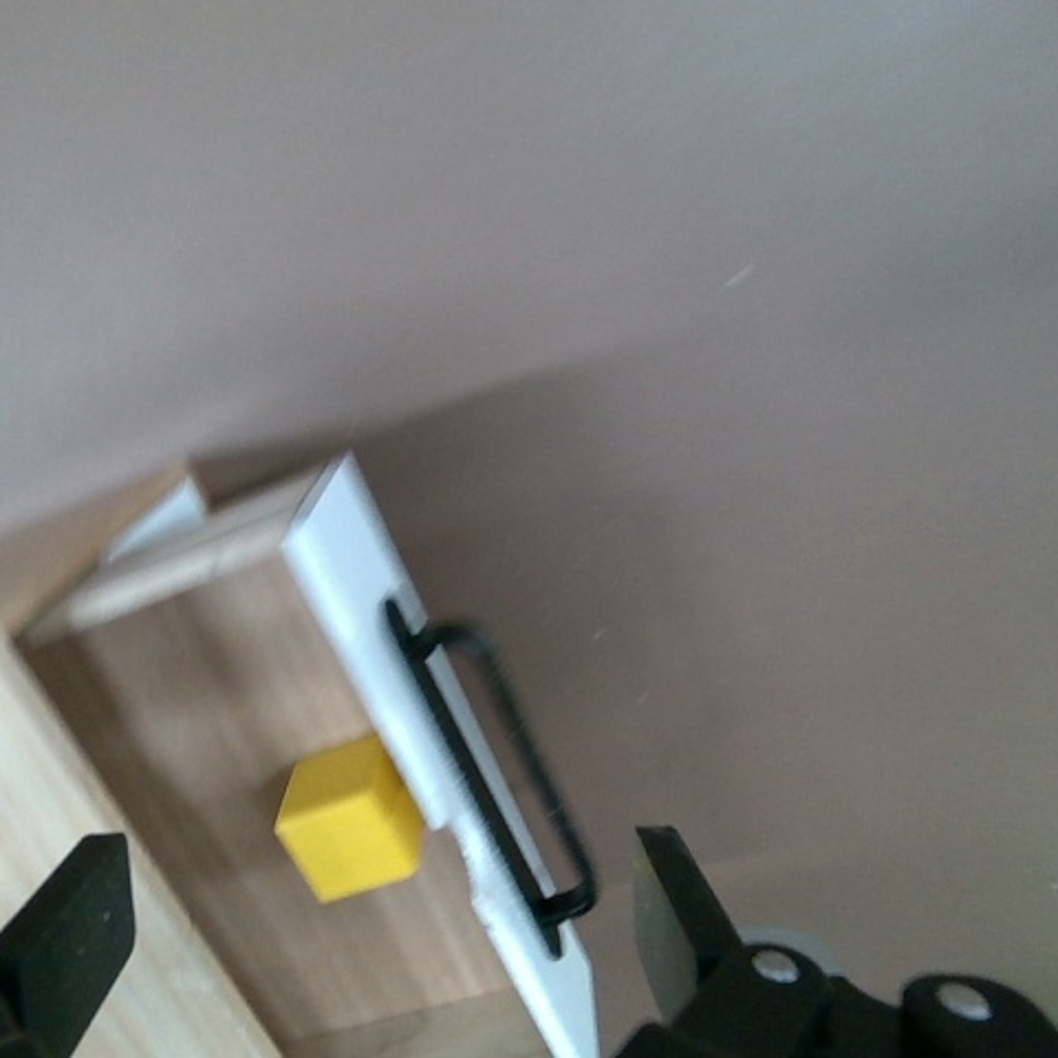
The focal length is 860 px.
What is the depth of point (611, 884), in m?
0.601
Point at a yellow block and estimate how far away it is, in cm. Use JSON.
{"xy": [349, 827], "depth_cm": 37.8}
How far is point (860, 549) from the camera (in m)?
0.486
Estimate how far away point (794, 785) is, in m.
0.551
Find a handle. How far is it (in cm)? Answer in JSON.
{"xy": [470, 640], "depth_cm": 36.7}
